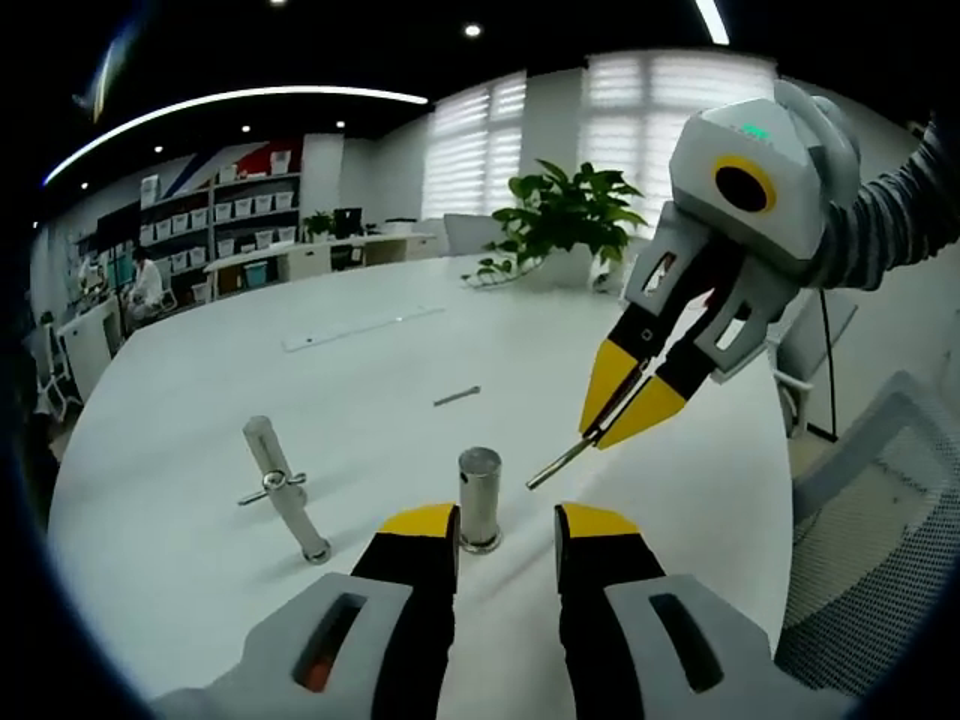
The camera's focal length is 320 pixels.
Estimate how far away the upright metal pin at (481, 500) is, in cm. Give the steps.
True span ≈ 1.8 cm
Edge pixels: (459, 500), (497, 500)
Apparent span = 497 − 459 = 38 px
Depth = focal length × true span / apparent span = 320 × 1.8 / 38 = 15.2 cm
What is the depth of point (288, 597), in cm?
10.6
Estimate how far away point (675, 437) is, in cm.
26.1
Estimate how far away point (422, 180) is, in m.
3.711
